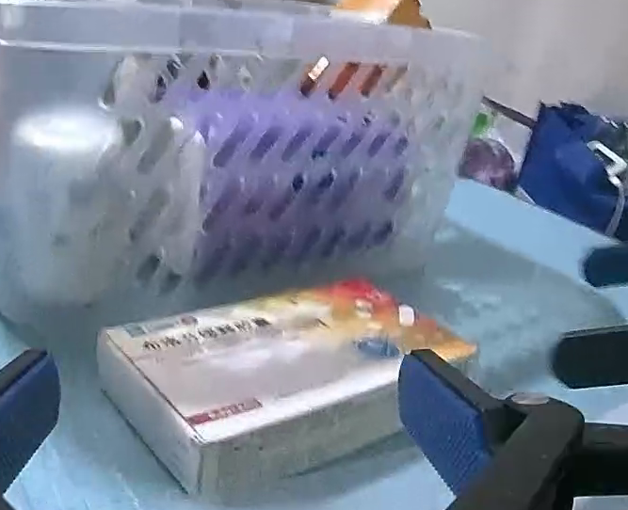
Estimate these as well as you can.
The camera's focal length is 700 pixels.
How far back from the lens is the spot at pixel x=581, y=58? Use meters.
0.974 m
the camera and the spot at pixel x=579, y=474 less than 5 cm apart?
no
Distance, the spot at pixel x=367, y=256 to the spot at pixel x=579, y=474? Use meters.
0.259 m
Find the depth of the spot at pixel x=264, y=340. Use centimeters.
23.9 cm
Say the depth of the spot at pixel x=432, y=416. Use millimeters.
126 mm
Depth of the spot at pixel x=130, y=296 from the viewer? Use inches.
10.7 in
